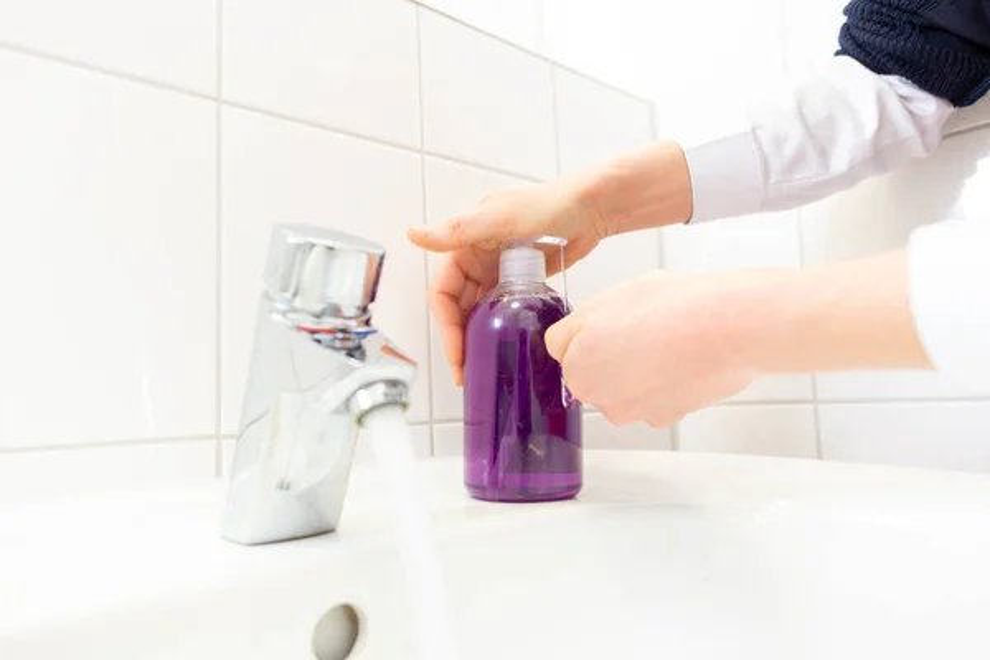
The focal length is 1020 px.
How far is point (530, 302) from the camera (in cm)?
64.0
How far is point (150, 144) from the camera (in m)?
0.666
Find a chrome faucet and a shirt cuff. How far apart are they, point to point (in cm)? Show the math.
Chrome faucet: pixel (309, 386), depth ≈ 48.8 cm
Shirt cuff: pixel (726, 177), depth ≈ 80.3 cm
Gap across the image ≈ 30.9 cm
Depth gap = 80.3 - 48.8 = 31.5 cm
Straight-line distance = √(gap across the image² + depth gap²) = √(30.9² + 31.5²) = 44.1 cm
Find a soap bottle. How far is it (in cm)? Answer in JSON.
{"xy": [517, 390], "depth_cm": 62.9}
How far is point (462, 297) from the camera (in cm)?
74.2
